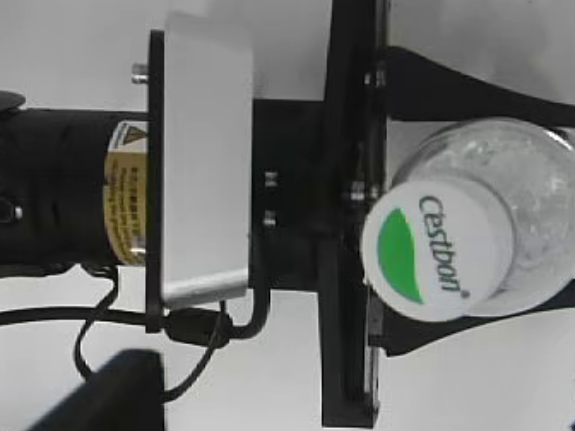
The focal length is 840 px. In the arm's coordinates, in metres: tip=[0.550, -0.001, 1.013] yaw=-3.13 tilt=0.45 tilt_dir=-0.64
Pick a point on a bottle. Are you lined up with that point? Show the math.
Bottle: at (483, 228)
Going straight down, the gripper lands at: (469, 313)
Error right in the picture ~ 0.002 m
Error up in the picture ~ 0.018 m
Picture right, in the arm's axes = (cos(yaw), sin(yaw)) = (cos(-3.13), sin(-3.13)) = (-1.000, -0.012)
Picture up, in the arm's axes = (-sin(yaw), cos(yaw)) = (0.012, -1.000)
Move = error right * picture right + error up * picture up = 0.002 * (-1.000, -0.012) + 0.018 * (0.012, -1.000) = (-0.002, -0.018) m
New position = tip + move = (0.550, -0.001) + (-0.002, -0.018) = (0.548, -0.019) m
Distance to move = sqrt((-0.002)**2 + (-0.018)**2) = 0.018 m
Lined up (within 0.02 m)? 0.018 < 0.02, so yes
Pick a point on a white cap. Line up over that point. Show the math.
White cap: at (437, 245)
Going straight down, the gripper lands at: (469, 313)
Error right in the picture ~ -0.007 m
Error up in the picture ~ 0.014 m
Picture right, in the arm's axes = (cos(yaw), sin(yaw)) = (cos(-3.13), sin(-3.13)) = (-1.000, -0.012)
Picture up, in the arm's axes = (-sin(yaw), cos(yaw)) = (0.012, -1.000)
Move = error right * picture right + error up * picture up = -0.007 * (-1.000, -0.012) + 0.014 * (0.012, -1.000) = (0.007, -0.014) m
New position = tip + move = (0.550, -0.001) + (0.007, -0.014) = (0.557, -0.015) m
Distance to move = sqrt(0.007**2 + (-0.014)**2) = 0.016 m
Lined up already (within 0.02 m)? 0.016 < 0.02, so yes
